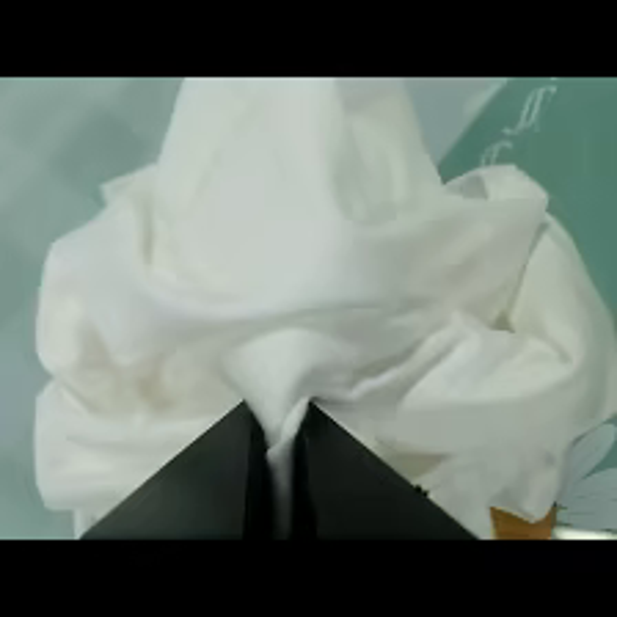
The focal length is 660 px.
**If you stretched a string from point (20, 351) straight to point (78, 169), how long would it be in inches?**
3.4 inches

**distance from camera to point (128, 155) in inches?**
11.9 inches

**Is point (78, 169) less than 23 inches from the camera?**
yes

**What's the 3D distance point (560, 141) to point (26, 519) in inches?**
11.5 inches

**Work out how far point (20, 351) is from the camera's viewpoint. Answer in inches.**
11.8 inches

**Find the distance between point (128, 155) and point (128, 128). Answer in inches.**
0.5 inches

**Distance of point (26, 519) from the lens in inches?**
11.7 inches

